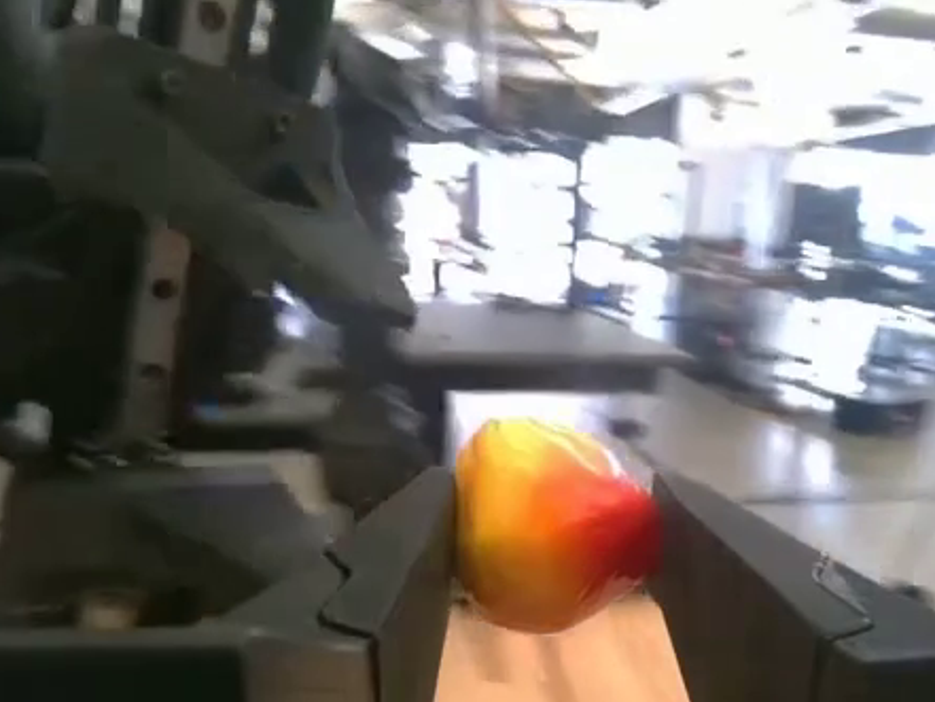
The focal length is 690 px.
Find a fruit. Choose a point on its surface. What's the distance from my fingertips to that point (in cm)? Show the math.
Where the fingertips would meet: pixel (568, 494), depth ≈ 10.9 cm
Fruit: pixel (556, 518), depth ≈ 9.7 cm
Forward = object depth − fingertip depth = 9.7 − 10.9 = -1.2 cm
Right of the fingertips ≈ -0.3 cm
Down from the fingertips ≈ 0.1 cm
Distance = √(forward² + right² + down²) = √((-1.2)² + (-0.3)² + 0.1²) = 1.2 cm
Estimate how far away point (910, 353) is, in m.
4.554
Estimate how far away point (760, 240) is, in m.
4.681
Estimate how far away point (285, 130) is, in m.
0.148
